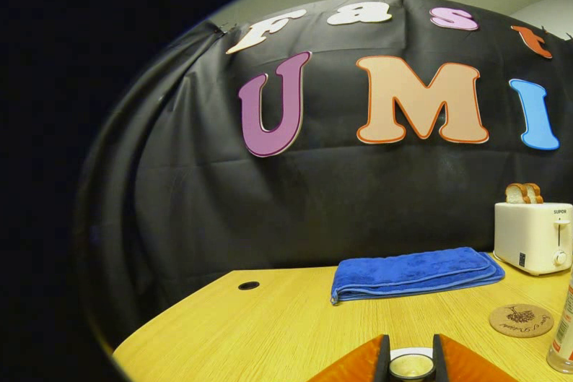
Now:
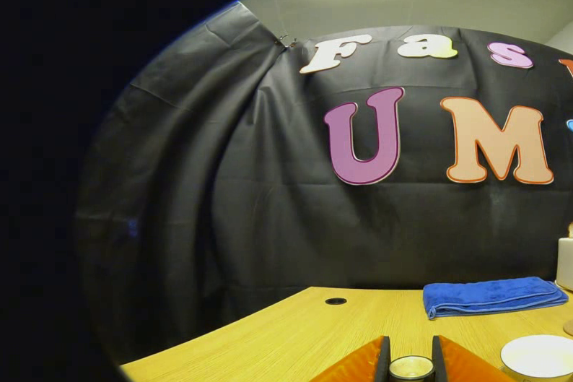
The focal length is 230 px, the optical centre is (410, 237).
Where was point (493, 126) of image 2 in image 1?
[417, 83]
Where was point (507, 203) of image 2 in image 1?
[432, 164]
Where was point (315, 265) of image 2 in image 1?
[233, 247]
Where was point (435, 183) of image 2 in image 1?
[347, 147]
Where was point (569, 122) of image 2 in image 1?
[511, 81]
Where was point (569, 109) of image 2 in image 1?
[514, 69]
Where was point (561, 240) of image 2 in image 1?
[498, 206]
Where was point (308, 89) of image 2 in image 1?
[230, 67]
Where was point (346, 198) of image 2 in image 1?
[256, 172]
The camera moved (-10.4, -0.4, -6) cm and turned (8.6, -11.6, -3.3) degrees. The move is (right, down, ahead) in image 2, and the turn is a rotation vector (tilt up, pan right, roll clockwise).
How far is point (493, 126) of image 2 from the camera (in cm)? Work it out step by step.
In image 1: (417, 83)
Lens distortion: too large to triangulate
Depth ≈ 59.2 cm
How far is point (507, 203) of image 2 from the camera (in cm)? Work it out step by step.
In image 1: (432, 164)
Lens distortion: too large to triangulate
Depth ≈ 61.5 cm
